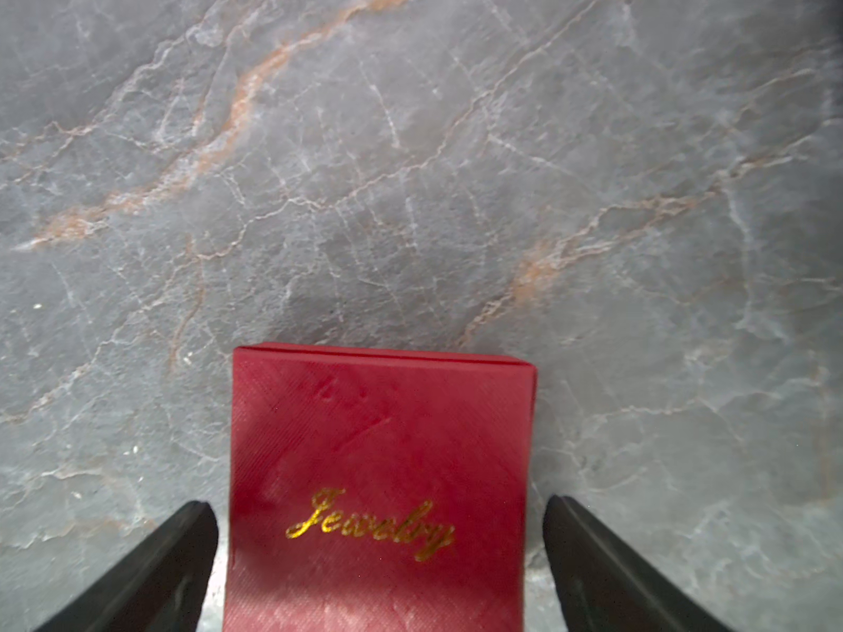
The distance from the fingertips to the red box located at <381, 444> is 0.7 in.
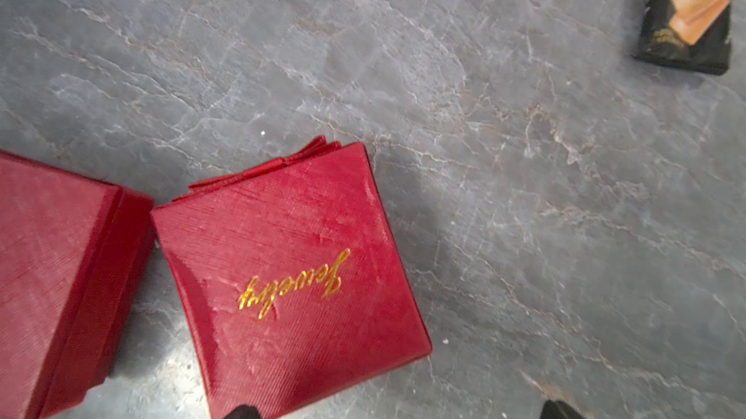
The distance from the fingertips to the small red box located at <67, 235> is 5.3 in.
